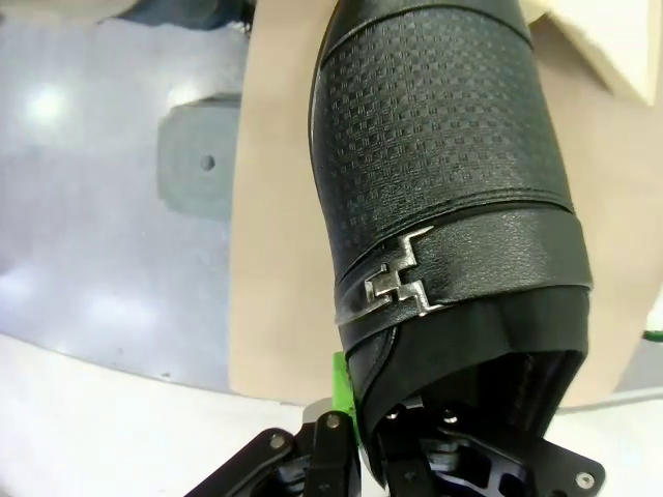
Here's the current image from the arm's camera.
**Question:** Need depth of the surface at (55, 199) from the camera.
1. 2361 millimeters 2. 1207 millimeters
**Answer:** 2.

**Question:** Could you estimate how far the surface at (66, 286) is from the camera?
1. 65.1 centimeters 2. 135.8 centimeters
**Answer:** 2.

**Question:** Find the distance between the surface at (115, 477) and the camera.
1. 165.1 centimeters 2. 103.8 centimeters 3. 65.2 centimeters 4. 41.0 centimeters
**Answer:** 1.

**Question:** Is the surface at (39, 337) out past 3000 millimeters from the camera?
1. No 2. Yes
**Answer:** 1.

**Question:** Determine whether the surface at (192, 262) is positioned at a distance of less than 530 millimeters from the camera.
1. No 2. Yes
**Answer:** 1.

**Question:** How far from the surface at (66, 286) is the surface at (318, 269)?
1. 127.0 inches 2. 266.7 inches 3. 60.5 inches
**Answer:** 3.

